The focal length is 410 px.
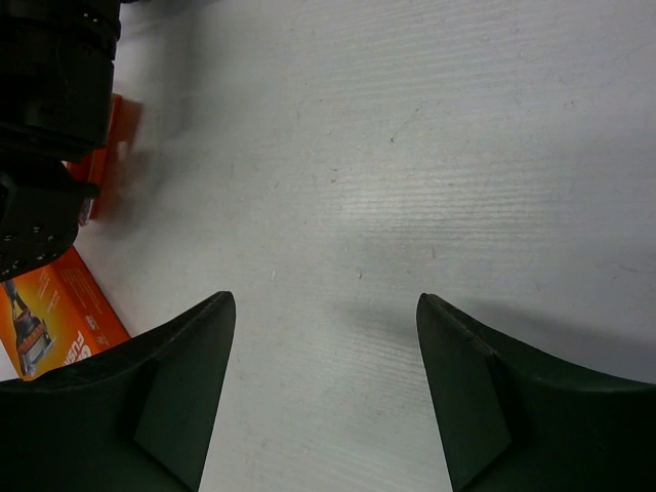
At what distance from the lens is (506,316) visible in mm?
171

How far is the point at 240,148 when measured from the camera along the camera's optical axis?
0.797ft

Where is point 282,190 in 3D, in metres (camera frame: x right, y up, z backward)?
(-0.024, 0.031, -0.228)

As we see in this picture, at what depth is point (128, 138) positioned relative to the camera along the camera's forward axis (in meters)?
0.295

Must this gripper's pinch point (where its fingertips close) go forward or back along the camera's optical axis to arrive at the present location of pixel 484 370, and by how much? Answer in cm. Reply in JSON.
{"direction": "back", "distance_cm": 6.6}

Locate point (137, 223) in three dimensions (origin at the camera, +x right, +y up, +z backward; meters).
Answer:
(-0.136, 0.015, -0.289)

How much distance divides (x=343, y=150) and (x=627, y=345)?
0.148m

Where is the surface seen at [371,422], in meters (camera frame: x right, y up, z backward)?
(0.023, -0.089, -0.200)

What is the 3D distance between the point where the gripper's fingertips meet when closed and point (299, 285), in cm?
7.3

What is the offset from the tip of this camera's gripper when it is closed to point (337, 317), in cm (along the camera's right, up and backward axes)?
(0.9, -1.9, -6.1)

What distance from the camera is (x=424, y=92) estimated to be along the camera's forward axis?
189mm

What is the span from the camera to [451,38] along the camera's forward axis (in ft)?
0.599

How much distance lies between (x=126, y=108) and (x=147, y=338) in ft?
0.845

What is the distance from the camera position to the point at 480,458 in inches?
3.39

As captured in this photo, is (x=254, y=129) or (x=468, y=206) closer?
(x=468, y=206)

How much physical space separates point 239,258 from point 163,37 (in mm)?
168

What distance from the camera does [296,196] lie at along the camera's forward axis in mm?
223

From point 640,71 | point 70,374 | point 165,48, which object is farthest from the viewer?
point 165,48

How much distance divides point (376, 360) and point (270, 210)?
10.1cm

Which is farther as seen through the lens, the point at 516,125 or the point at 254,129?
the point at 254,129

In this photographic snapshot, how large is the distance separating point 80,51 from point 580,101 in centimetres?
23.7

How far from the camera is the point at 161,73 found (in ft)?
0.915

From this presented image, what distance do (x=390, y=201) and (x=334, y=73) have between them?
0.249 feet

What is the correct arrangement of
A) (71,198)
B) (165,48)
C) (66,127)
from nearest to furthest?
1. (66,127)
2. (71,198)
3. (165,48)

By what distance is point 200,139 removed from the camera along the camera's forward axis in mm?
260

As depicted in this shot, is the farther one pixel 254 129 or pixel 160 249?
pixel 160 249

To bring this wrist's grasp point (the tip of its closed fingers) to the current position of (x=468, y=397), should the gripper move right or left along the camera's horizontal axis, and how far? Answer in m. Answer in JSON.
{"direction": "right", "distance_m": 0.036}
